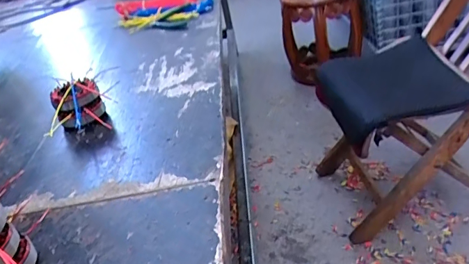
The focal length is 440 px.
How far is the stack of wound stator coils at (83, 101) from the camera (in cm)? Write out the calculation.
Edge pixels: (52, 106), (98, 88)
Physical span ≈ 9.3 cm
Span in pixels = √((98 - 52)² + (106 - 88)²) = 49 px
Distance = focal length × physical span / span in pixels = 440 × 9.3 / 49 = 83.5 cm
